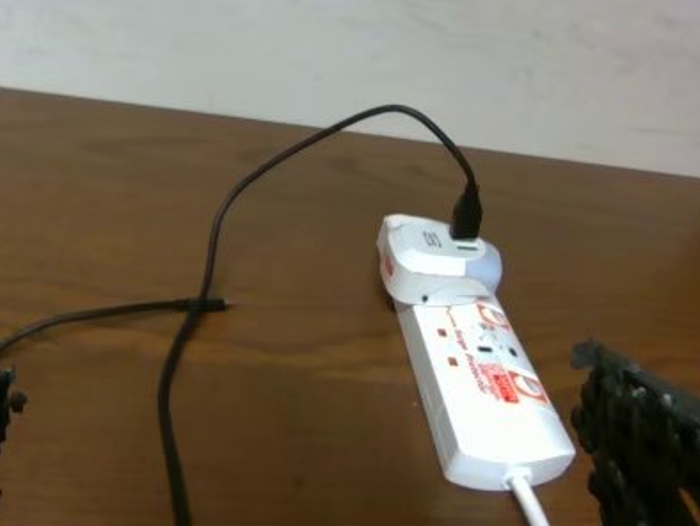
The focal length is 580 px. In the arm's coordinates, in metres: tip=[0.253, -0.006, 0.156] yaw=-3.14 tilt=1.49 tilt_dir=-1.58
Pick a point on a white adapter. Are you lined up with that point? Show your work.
White adapter: pixel (505, 448)
Going straight down, the gripper lands: below the picture
Offset right in the picture ≈ 0.117 m
Offset up in the picture ≈ 0.109 m
Picture right, in the arm's axes = (cos(yaw), sin(yaw)) = (cos(-3.14), sin(-3.14)) = (-1.000, -0.002)
Picture up, in the arm's axes = (-sin(yaw), cos(yaw)) = (0.002, -1.000)
Move = offset right · picture right + offset up · picture up = 0.117 · (-1.000, -0.002) + 0.109 · (0.002, -1.000) = (-0.117, -0.109) m
Goal = tip + move = (0.253, -0.006) + (-0.117, -0.109) = (0.136, -0.115) m
Length of the move = √((-0.117)² + (-0.109)²) = 0.160 m
Lined up (within 0.02 m)? 0.160 ≥ 0.02, so no
